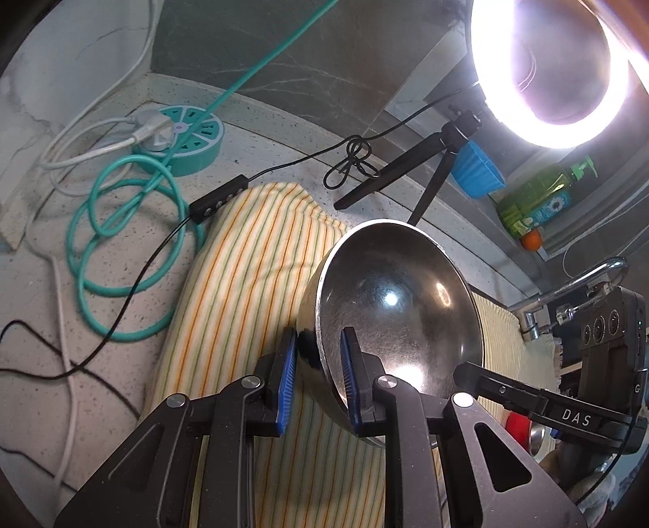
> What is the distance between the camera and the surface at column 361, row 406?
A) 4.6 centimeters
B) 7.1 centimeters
B
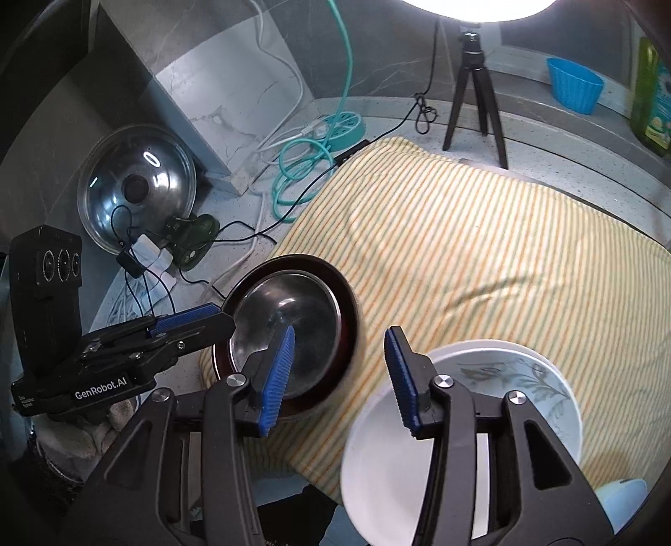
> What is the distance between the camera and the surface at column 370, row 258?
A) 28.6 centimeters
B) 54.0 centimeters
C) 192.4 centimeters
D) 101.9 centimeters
A
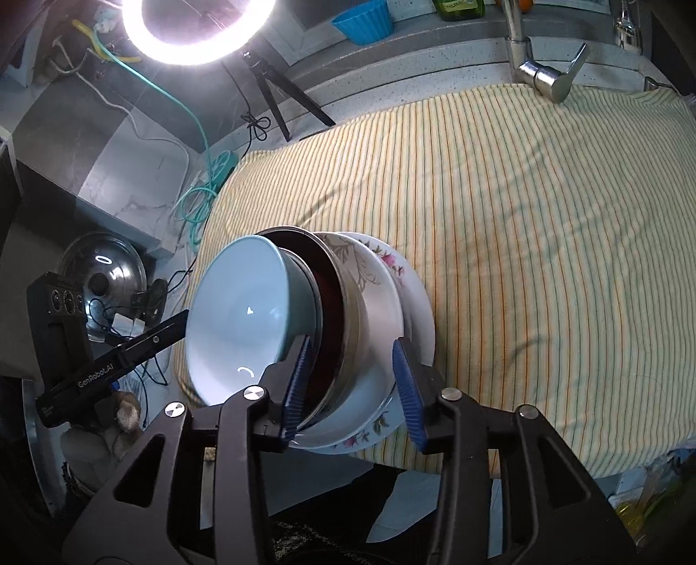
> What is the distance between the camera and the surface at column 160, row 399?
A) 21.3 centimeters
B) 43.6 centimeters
B
